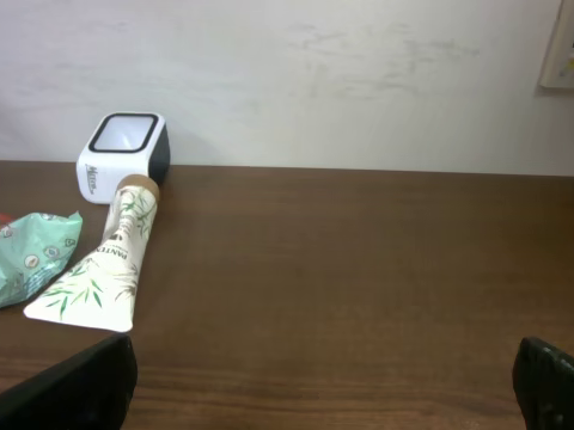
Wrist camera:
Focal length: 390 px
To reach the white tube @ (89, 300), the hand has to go left.
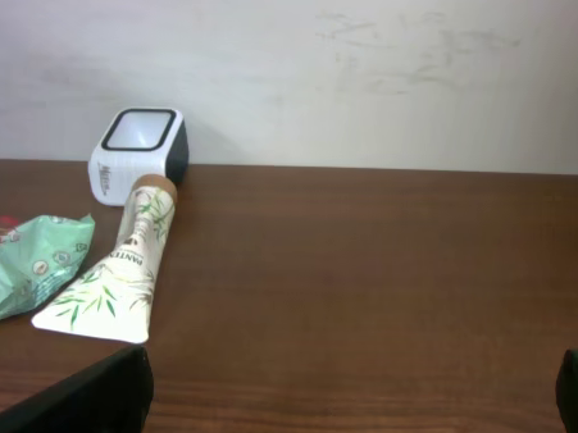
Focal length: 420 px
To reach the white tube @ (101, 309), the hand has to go left.
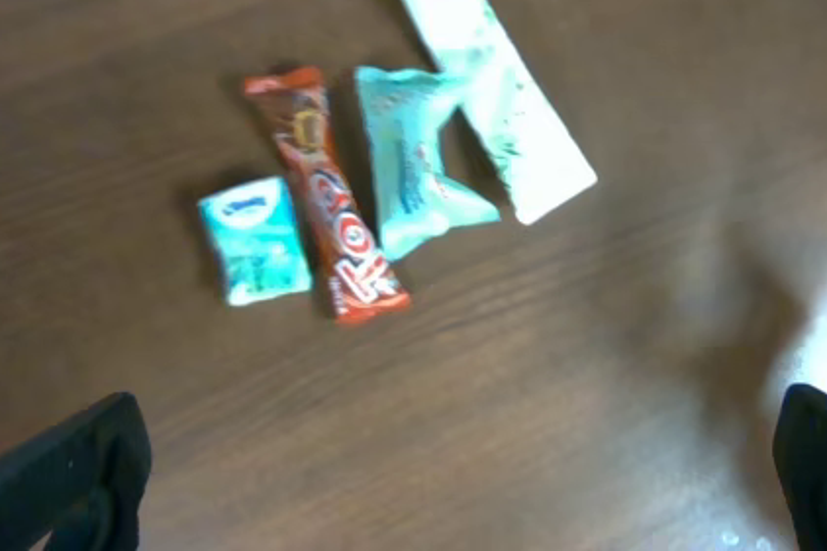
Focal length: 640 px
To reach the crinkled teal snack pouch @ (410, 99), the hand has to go left.
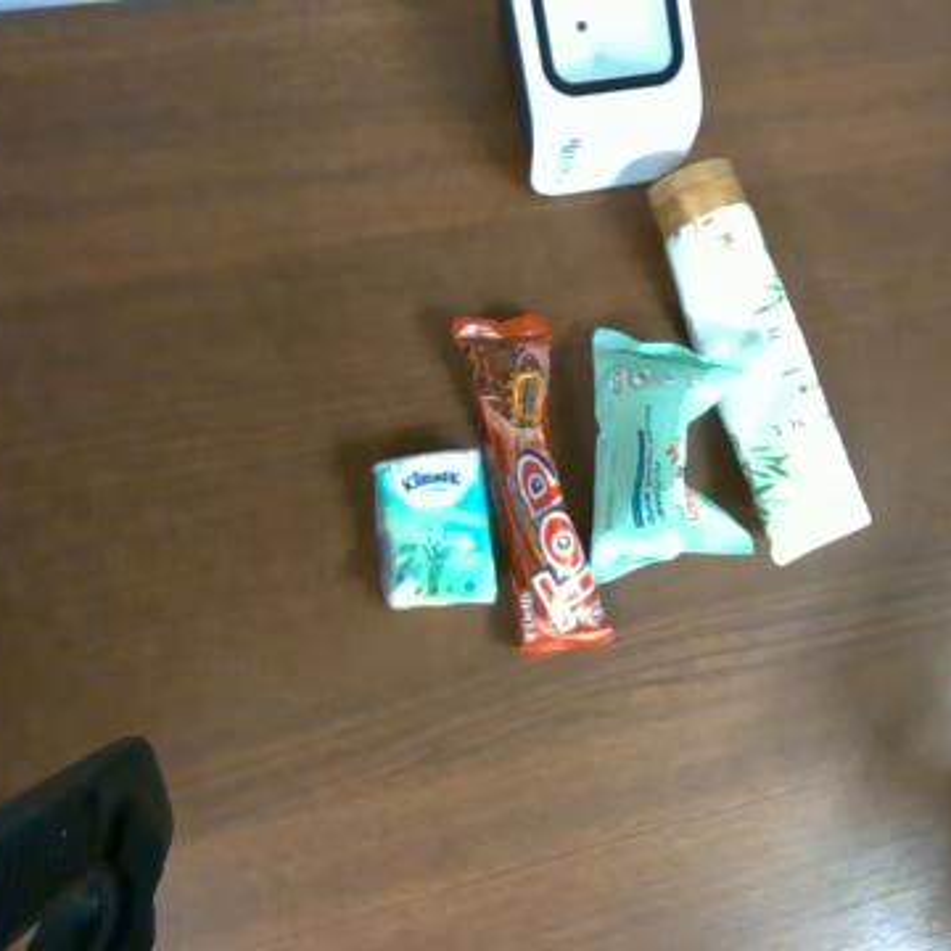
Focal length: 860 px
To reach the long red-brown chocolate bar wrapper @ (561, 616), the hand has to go left.
